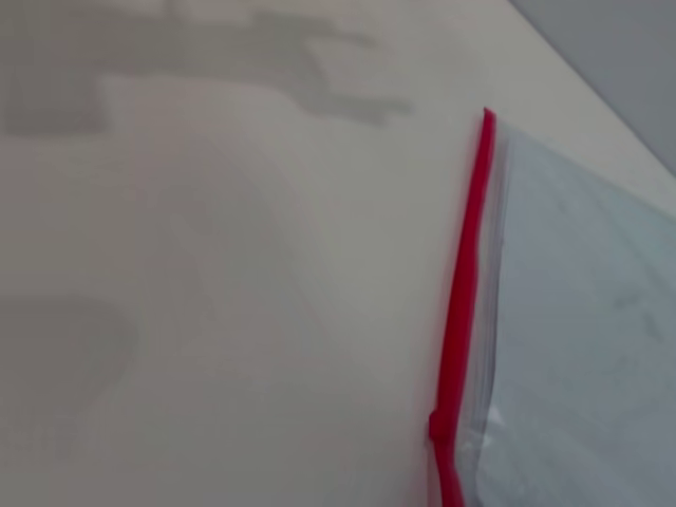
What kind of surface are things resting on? They are resting on a plain, smooth, off-white surface.
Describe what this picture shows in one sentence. A clear plastic bag with a red zip strip along its edge lies on a plain pale surface, with shadows falling to its left.
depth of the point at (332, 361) 252 mm
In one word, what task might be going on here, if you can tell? Unclear
